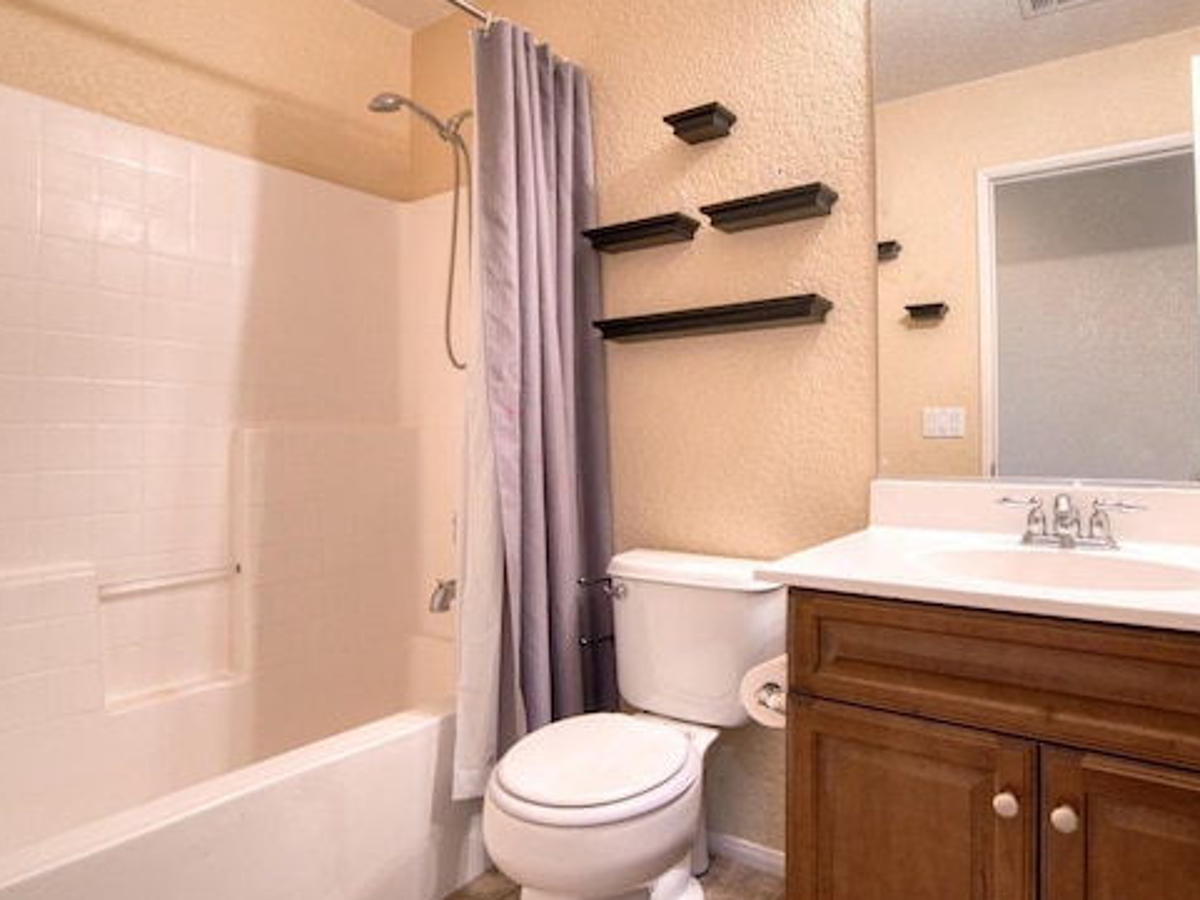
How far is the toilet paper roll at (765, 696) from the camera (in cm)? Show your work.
Edge pixels: (779, 654), (779, 729)
Actual span ≈ 15.1 cm
Span in the image = 729 − 654 = 75 px
Focal length ≈ 730 px
Distance = focal length × actual span / span in the image = 730 × 15.1 / 75 = 147.0 cm
